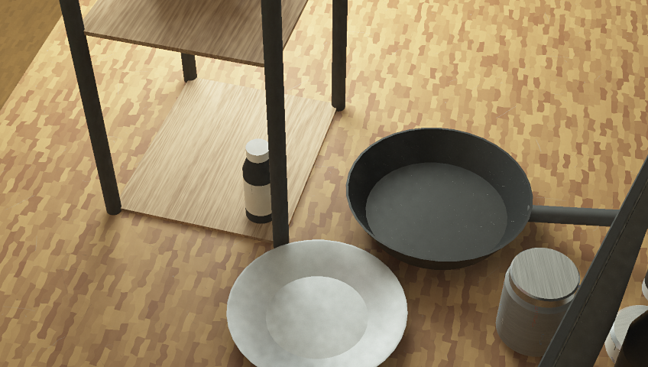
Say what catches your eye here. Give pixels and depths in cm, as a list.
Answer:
- bottle [257,182]: 122.9 cm
- jar [536,299]: 107.4 cm

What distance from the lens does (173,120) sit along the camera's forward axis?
1424 millimetres

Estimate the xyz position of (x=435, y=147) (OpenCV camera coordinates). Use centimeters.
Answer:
(15.4, -5.0, 136.1)

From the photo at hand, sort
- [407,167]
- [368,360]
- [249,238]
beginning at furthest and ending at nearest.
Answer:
1. [407,167]
2. [249,238]
3. [368,360]

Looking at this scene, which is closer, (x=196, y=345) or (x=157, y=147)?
(x=196, y=345)

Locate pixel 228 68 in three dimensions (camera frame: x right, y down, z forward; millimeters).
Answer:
(-147, -176, 1516)

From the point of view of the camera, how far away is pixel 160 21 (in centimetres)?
111.1

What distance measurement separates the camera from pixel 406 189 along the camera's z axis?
52.39 inches

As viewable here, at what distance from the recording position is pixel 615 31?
1.585 metres

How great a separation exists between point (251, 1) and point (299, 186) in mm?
292

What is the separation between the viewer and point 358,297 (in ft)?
3.944

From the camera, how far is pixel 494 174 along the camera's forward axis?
4.373 ft

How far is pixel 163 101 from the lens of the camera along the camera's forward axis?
146.2 centimetres

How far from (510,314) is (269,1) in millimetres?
441

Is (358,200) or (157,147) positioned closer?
(358,200)

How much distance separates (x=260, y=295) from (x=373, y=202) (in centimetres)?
21.3

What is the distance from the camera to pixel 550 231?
128.4 centimetres

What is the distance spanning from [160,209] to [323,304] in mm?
266
